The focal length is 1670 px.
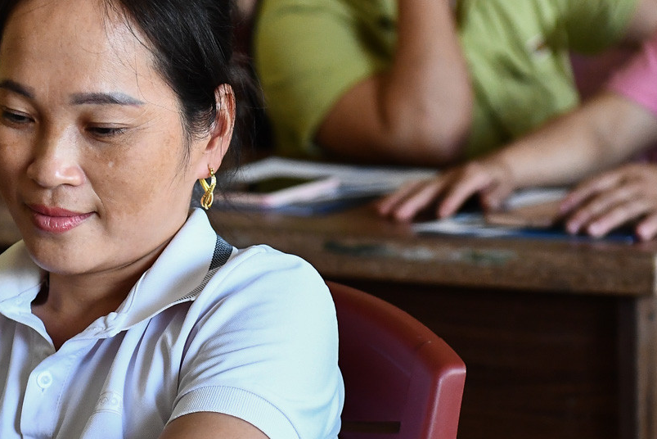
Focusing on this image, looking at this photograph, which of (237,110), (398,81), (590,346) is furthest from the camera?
(398,81)

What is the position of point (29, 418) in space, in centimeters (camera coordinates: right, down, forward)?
(-22, 15, 125)

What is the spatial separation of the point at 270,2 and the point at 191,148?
125 centimetres

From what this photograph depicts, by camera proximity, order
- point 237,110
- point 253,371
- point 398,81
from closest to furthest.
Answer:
point 253,371 → point 237,110 → point 398,81

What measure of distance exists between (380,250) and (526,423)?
0.26 m

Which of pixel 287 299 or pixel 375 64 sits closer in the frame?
pixel 287 299

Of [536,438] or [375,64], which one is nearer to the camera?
[536,438]

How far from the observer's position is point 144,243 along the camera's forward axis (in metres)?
1.29

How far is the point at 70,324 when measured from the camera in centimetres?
132

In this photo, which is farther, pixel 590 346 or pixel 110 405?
pixel 590 346

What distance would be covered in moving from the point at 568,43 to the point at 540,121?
0.20 m

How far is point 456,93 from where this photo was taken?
2340 millimetres

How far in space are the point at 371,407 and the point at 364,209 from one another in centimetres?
73

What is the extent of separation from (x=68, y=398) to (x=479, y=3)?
1405 mm

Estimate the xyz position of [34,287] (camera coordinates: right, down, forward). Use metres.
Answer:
(-0.24, 0.05, 1.33)

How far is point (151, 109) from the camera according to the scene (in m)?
1.24

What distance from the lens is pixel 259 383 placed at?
116 centimetres

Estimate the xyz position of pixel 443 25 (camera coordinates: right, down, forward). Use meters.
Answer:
(0.16, -0.27, 2.34)

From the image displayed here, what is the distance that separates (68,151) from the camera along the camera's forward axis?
4.03 ft

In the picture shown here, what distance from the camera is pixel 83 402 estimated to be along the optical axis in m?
1.25

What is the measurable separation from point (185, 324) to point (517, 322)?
2.22 feet

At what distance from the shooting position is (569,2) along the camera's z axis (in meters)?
2.63

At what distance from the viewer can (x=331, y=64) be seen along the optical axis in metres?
2.44
